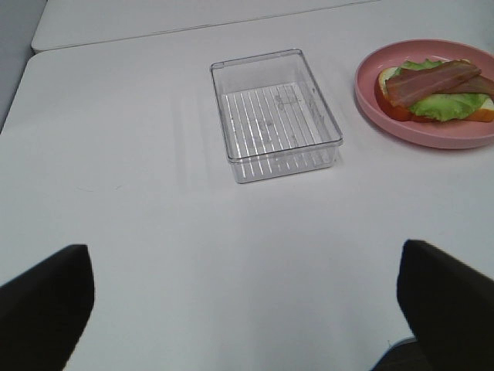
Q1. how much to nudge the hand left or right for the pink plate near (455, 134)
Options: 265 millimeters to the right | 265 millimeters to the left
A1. 265 millimeters to the right

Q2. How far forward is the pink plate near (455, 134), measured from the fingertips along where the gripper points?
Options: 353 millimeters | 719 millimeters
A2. 353 millimeters

